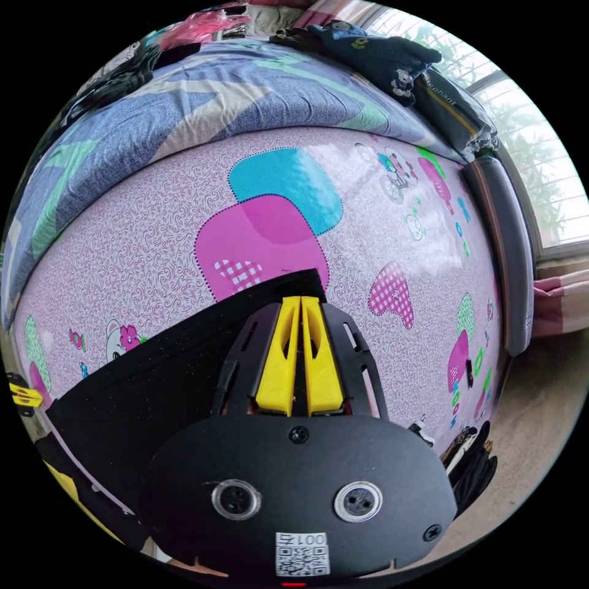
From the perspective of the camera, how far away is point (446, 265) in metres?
0.247

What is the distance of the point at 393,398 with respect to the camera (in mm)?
198

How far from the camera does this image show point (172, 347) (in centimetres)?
13.1

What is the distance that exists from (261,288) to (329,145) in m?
0.230

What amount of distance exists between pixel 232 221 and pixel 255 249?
3.7cm

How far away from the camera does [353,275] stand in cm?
18.4

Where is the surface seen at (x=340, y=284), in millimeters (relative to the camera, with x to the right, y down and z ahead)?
(51, -16, 179)

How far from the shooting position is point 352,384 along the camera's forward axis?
63 mm

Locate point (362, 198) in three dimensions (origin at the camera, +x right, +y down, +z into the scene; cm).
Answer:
(9.3, -13.4, 19.5)

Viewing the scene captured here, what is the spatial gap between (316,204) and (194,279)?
0.151m

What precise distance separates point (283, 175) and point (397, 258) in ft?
0.586

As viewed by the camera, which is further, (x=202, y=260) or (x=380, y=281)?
(x=380, y=281)

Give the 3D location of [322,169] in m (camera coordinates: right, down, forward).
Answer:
(0.038, -0.166, 0.182)

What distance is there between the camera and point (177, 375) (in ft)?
0.427

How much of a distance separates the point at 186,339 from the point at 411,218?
1.124 ft

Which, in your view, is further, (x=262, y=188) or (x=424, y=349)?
(x=424, y=349)

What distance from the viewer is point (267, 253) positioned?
0.161 m

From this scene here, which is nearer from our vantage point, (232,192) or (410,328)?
(232,192)

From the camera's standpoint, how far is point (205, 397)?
0.448ft

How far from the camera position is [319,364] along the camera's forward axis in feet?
0.238

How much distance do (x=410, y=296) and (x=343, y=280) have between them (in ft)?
0.378
